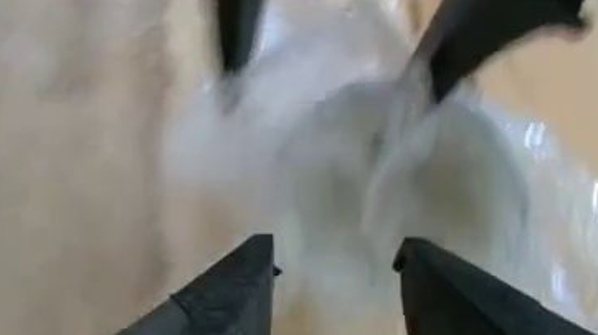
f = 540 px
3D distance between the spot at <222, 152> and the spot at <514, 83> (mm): 185
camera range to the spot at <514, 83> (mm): 332
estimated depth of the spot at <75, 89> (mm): 299
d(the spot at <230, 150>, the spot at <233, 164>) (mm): 8
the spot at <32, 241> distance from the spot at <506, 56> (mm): 296
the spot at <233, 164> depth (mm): 292
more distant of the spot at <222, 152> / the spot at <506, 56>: spot at <506, 56>
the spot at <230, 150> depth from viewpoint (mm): 294
